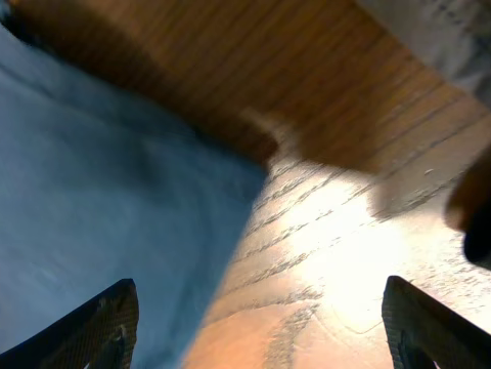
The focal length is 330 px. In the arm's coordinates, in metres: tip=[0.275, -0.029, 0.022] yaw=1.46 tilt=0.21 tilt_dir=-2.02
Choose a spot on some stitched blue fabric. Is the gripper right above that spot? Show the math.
Stitched blue fabric: at (89, 198)
Spot straight below the gripper: (276, 242)
Offset right in the picture ≈ -0.080 m
Offset up in the picture ≈ 0.011 m
Picture right, in the arm's axes = (cos(yaw), sin(yaw)) = (cos(1.46), sin(1.46)) = (0.111, 0.994)
Picture up, in the arm's axes = (-sin(yaw), cos(yaw)) = (-0.994, 0.111)
Move = offset right × picture right + offset up × picture up = -0.080 × (0.111, 0.994) + 0.011 × (-0.994, 0.111) = (-0.020, -0.078) m
Target = tip + move = (0.275, -0.029) + (-0.020, -0.078) = (0.255, -0.107) m
Distance to move = √((-0.020)² + (-0.078)²) = 0.081 m
Lined up (within 0.02 m)? 0.081 ≥ 0.02, so no
